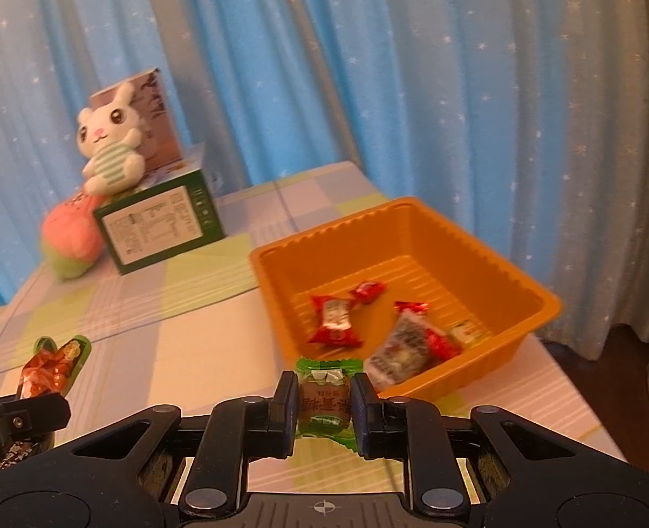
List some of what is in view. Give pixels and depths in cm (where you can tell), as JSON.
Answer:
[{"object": "small green-wrapped candy", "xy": [326, 393], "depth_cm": 13.1}, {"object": "shallow orange plastic tray", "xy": [535, 307], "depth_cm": 29.9}, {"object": "larger clear-and-red packet", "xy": [403, 346]}]

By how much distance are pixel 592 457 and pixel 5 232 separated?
156.1cm

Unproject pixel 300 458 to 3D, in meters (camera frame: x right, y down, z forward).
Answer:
(-0.019, 0.154, 0.298)

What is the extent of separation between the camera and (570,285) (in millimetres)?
1071

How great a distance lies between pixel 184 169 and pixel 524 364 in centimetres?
57.2

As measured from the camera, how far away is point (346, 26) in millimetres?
763

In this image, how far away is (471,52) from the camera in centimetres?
76.6

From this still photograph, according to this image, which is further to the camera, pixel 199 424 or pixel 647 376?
pixel 647 376

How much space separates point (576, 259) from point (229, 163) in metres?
0.977

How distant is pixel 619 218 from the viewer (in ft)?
2.802

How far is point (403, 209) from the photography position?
491 mm

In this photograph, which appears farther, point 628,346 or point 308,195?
point 628,346

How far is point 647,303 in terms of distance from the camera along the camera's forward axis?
1.035 meters

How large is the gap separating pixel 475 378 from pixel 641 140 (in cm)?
85.1

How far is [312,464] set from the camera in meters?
0.291

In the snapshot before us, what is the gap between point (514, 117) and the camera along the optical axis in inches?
33.55

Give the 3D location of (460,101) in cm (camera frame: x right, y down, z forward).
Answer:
(29.6, -35.7, 80.3)

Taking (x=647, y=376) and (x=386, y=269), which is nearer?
(x=386, y=269)
